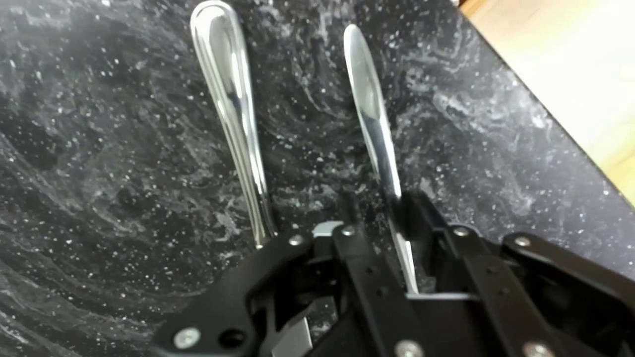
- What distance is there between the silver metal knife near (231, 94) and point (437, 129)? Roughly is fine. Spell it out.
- nine centimetres
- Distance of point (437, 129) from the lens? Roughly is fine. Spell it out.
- seventeen centimetres
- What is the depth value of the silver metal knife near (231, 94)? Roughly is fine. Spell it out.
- sixteen centimetres
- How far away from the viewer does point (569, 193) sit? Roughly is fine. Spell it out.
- seventeen centimetres
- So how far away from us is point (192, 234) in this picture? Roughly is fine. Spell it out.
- seventeen centimetres
